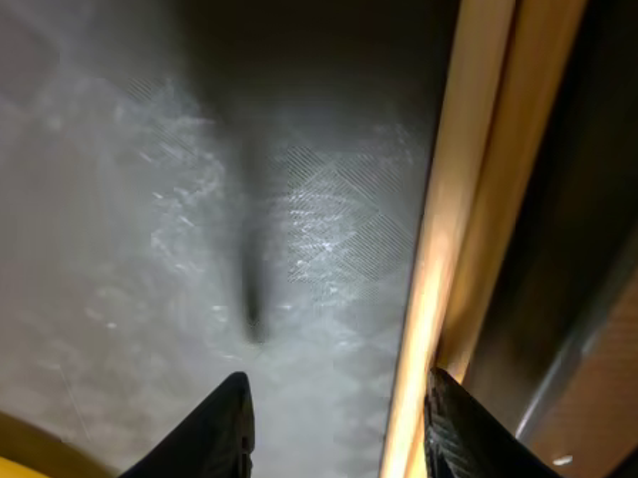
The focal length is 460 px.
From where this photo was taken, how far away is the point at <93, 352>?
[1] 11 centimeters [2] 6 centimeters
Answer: 1
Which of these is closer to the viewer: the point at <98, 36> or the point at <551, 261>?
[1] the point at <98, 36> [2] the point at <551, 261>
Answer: 1
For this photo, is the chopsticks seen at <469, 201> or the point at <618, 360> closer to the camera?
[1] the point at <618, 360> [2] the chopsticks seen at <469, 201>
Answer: 2
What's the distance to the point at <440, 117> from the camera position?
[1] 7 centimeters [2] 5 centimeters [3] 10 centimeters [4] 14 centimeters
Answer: 1
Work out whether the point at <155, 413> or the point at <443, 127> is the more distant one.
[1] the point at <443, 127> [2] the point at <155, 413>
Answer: 2
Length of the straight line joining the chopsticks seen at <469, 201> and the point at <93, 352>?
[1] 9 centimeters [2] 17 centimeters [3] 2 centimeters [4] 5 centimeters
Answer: 1
